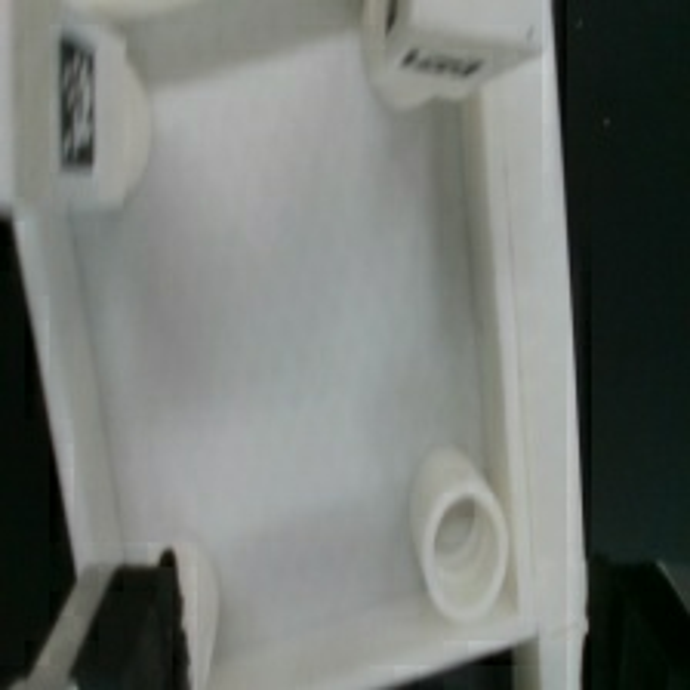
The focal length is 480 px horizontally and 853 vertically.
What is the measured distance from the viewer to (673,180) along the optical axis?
208 mm

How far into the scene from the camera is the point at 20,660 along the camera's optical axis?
200 millimetres

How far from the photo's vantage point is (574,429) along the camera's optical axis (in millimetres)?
184

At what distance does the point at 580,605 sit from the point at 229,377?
0.148 m

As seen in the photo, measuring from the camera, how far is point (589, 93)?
201mm

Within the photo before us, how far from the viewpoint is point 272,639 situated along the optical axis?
0.209m

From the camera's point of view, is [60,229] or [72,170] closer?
[72,170]

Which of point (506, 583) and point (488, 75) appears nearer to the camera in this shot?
point (488, 75)

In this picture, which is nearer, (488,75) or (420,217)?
(488,75)

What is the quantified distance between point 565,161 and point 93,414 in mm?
196

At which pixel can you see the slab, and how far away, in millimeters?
[278, 340], 196 millimeters

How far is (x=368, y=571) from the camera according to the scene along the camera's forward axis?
0.210 metres

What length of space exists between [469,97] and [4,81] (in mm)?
142

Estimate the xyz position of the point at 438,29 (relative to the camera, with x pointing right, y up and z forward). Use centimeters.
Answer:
(1.9, 3.8, 10.5)

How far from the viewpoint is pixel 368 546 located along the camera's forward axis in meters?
0.208

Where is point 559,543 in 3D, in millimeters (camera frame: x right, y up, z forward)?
(80, -44, 188)

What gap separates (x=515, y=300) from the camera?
0.580 feet

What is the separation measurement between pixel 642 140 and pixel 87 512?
0.763 ft
